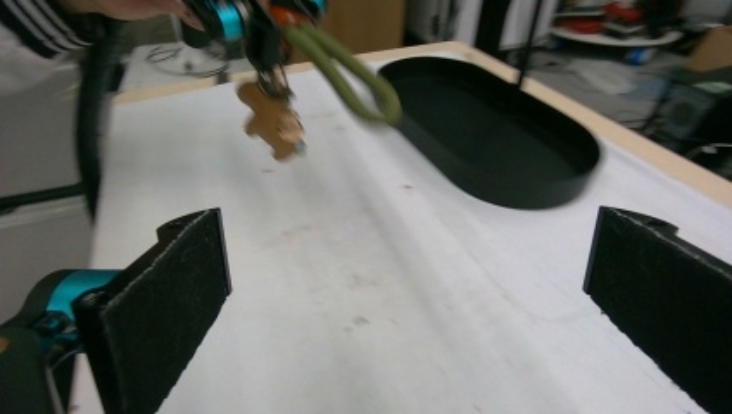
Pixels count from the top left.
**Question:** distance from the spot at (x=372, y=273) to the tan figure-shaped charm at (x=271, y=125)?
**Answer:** 12.4 centimeters.

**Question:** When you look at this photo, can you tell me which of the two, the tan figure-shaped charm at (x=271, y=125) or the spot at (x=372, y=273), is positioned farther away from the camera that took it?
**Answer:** The spot at (x=372, y=273).

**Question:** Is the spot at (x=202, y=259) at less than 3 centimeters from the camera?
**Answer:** No.

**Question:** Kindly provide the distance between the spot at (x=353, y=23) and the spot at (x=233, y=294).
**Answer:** 143.0 centimeters.

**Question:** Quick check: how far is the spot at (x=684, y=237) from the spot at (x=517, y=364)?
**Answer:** 19.7 centimeters.

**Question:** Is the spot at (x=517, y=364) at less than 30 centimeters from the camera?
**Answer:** Yes.

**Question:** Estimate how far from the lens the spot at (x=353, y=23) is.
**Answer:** 145.9 centimeters.

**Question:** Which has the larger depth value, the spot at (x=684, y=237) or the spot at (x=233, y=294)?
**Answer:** The spot at (x=684, y=237).

